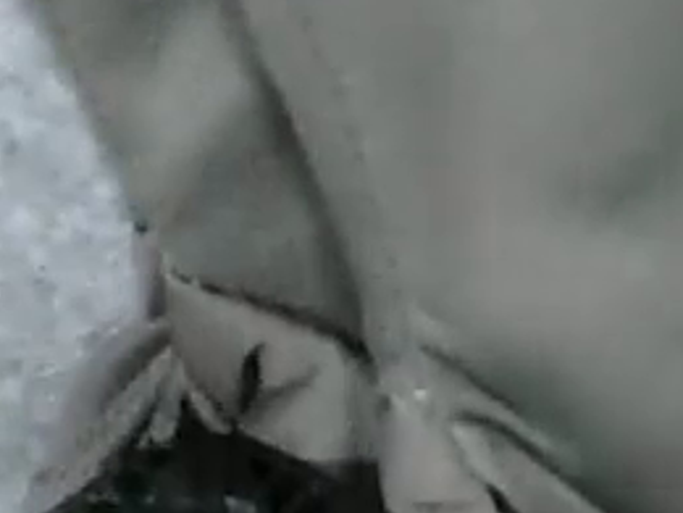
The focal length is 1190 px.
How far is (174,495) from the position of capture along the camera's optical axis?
11.3 centimetres

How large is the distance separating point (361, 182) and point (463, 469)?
31 mm

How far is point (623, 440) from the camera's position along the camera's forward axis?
121 millimetres

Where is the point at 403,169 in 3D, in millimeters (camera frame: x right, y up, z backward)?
(6, 8, -110)

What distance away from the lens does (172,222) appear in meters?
0.108

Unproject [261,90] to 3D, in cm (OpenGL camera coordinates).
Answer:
(-0.7, 1.5, -10.6)

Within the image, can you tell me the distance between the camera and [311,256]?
0.371 feet

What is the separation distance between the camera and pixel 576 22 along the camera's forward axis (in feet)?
0.342

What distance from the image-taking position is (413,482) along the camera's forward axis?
0.118 m

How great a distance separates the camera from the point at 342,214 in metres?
0.111

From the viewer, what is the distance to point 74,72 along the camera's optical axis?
102mm

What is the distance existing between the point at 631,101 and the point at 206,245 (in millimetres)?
40

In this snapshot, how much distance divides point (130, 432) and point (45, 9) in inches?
1.62
